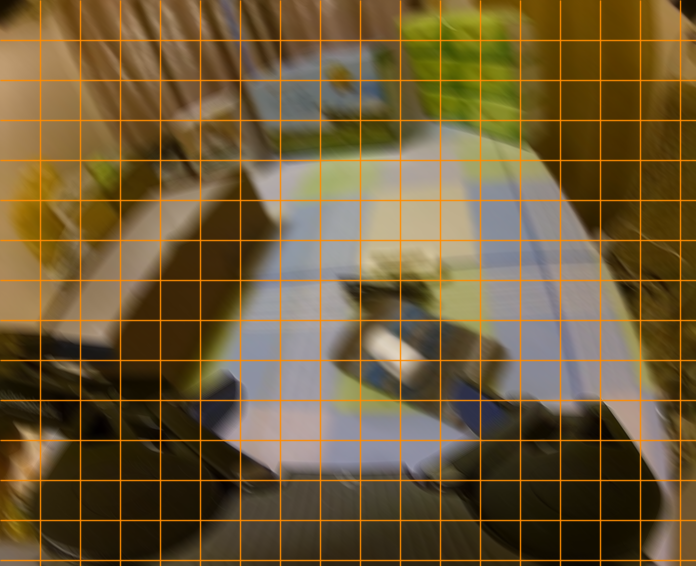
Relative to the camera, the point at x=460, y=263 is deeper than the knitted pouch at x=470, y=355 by 9.7 centimeters.
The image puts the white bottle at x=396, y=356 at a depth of 25.8 centimeters.
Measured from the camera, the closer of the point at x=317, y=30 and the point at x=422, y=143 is the point at x=422, y=143.
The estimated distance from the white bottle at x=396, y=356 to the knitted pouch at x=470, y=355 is 6.6 centimeters.
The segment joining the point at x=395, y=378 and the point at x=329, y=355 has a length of 8.4 centimeters.
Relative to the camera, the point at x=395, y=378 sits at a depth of 27.0 centimeters.
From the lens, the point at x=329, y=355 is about 32.8 centimeters away.
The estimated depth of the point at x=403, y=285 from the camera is 33.6 centimeters.
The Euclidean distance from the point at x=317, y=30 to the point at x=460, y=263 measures 134.5 centimeters.
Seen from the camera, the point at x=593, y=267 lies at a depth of 30.1 centimeters.
